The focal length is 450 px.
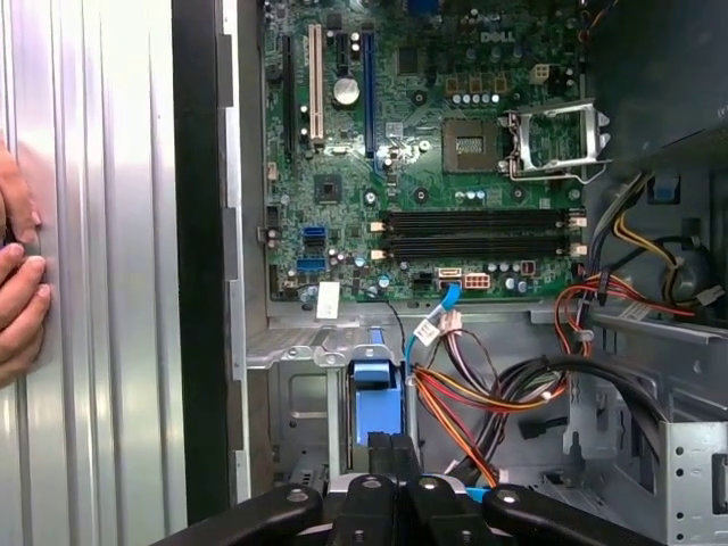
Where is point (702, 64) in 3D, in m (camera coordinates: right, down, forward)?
(0.175, -0.111, 0.231)

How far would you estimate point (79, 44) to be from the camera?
36.2 cm

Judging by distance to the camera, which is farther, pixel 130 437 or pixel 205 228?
pixel 130 437

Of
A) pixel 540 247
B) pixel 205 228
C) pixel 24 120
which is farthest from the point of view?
pixel 24 120

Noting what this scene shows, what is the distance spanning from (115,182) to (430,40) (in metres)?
0.28

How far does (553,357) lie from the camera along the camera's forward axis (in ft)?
1.00

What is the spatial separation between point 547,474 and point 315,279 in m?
0.24

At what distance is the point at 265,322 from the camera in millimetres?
343

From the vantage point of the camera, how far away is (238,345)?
199 mm

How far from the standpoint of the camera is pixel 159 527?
37.2cm

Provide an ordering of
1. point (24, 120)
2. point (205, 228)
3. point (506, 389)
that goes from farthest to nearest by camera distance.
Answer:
1. point (24, 120)
2. point (506, 389)
3. point (205, 228)

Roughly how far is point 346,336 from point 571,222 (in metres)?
0.19

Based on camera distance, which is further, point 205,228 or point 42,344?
point 42,344

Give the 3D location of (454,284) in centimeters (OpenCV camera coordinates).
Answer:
(6.2, 0.4, 31.2)

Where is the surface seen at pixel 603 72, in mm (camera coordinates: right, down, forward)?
(175, -151, 325)

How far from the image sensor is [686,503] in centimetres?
20.4

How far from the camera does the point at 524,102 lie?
1.124ft

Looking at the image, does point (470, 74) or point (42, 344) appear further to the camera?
point (42, 344)

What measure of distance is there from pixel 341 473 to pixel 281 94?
0.27m

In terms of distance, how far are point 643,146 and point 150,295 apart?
0.38 m

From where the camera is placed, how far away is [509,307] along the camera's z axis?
0.36 m

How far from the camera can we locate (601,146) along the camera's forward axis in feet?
1.05

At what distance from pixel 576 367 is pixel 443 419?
9.5 centimetres
